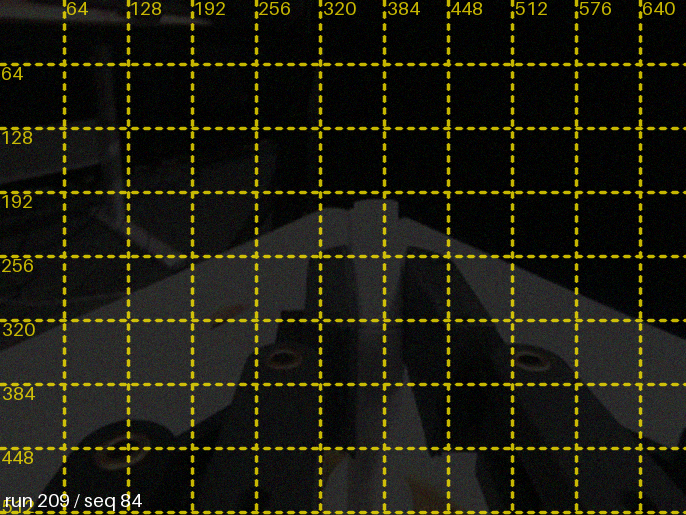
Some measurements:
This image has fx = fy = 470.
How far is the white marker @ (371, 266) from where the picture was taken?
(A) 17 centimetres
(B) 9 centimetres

B

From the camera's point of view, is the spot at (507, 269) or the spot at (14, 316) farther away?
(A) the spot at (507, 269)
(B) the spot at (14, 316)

B

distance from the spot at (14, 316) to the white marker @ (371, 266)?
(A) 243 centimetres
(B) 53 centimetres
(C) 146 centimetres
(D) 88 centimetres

C

